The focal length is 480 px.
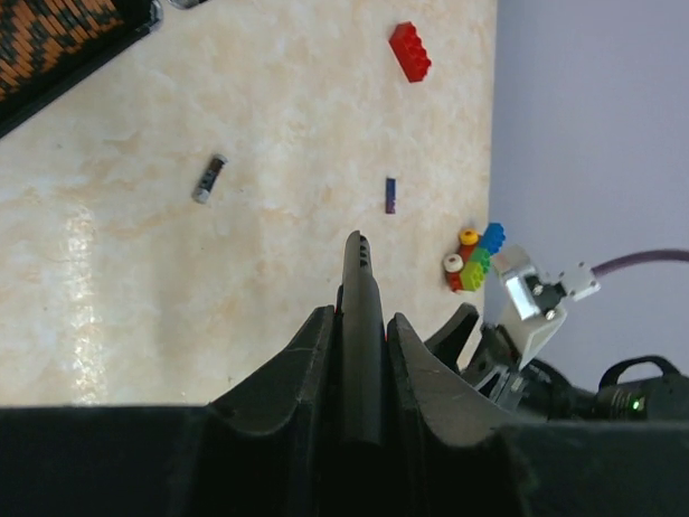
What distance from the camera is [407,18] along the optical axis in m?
0.599

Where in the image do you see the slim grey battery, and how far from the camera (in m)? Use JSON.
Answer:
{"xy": [209, 178], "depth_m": 0.387}

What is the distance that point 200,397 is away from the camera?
1.327 feet

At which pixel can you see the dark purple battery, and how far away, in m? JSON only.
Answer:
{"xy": [390, 195], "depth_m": 0.593}

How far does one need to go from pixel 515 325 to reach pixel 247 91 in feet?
0.947

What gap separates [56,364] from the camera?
316 mm

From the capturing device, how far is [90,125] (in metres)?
0.320

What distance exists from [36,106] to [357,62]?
34.7cm

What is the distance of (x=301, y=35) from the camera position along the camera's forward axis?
1.509 feet

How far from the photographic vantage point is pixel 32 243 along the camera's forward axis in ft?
0.983

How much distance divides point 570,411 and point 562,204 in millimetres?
578

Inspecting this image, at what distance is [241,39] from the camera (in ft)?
1.334

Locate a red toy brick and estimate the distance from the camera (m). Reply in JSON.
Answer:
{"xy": [411, 52], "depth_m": 0.576}

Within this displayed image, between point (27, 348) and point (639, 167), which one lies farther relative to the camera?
point (639, 167)

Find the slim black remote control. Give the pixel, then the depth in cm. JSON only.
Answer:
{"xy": [358, 268], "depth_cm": 16.7}

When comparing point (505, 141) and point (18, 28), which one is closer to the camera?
point (18, 28)

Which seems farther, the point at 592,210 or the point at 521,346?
the point at 592,210

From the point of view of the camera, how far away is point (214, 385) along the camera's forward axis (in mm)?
415

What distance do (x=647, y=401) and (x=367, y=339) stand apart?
246mm

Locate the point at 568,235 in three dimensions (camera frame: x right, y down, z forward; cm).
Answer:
(38.9, -4.0, 82.3)

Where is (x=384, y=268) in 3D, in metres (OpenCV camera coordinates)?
(0.050, 0.012, 0.601)
